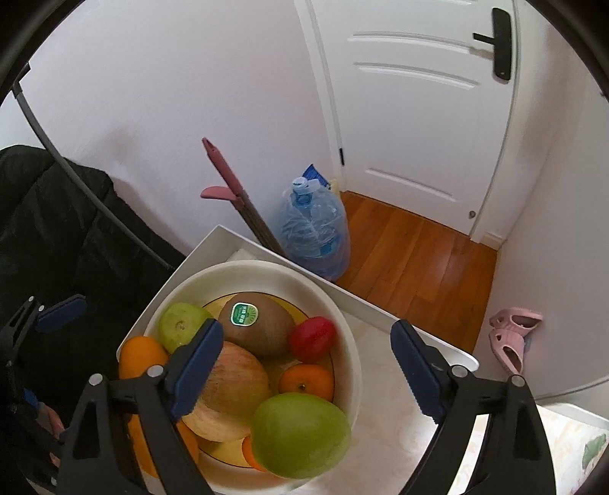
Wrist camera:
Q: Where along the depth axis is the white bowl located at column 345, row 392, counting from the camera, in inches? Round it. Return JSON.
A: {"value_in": 5}
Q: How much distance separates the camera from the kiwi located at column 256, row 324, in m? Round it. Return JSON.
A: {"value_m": 0.16}
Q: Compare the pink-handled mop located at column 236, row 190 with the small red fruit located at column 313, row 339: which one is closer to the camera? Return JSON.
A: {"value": "small red fruit"}
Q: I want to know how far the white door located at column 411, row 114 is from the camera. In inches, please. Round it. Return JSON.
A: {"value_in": 28}
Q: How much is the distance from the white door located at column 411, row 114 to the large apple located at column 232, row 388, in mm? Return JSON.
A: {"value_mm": 999}
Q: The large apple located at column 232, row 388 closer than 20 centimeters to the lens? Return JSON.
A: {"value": true}
